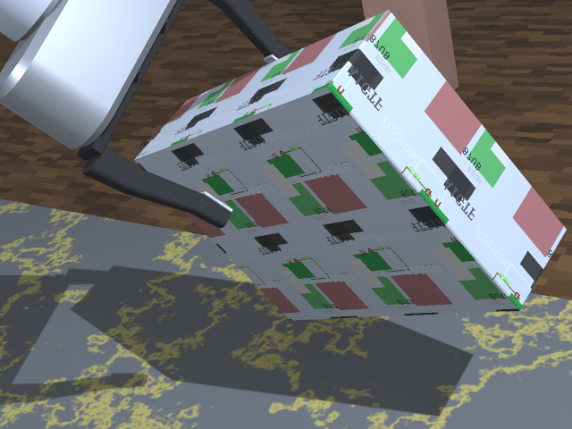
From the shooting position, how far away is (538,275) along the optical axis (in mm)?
549

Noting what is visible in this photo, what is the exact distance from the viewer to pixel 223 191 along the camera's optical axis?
2.081ft

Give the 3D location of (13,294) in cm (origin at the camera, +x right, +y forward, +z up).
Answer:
(-24.2, 89.9, -7.1)

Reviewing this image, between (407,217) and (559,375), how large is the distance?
18.3cm

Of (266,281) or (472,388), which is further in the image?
(266,281)

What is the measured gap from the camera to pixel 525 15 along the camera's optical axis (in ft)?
10.85

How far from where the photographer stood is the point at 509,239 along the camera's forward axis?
541 millimetres

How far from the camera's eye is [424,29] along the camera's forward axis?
2.71 metres

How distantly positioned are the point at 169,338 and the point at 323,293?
0.553ft

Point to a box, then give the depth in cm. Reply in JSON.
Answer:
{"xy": [359, 183], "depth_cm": 53.5}

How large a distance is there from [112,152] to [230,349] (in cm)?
25.4

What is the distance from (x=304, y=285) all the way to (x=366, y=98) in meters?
0.20

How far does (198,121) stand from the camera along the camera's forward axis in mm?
627

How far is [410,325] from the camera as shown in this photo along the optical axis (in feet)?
2.38

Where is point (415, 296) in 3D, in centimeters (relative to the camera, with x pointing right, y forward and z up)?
(7.6, 59.4, -4.8)

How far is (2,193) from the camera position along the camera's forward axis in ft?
9.60

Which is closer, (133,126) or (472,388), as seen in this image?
(472,388)

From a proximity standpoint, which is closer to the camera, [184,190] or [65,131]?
[65,131]
